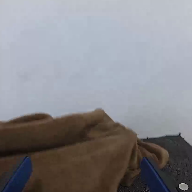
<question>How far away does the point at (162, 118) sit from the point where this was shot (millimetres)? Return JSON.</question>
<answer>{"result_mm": 597}</answer>
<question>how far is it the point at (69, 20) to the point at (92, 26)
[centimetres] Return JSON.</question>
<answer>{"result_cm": 9.1}</answer>
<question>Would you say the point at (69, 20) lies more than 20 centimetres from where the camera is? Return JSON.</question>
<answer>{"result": true}</answer>
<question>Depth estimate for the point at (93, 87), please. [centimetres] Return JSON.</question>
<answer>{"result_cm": 55.4}</answer>
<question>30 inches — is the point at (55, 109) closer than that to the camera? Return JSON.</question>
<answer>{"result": true}</answer>
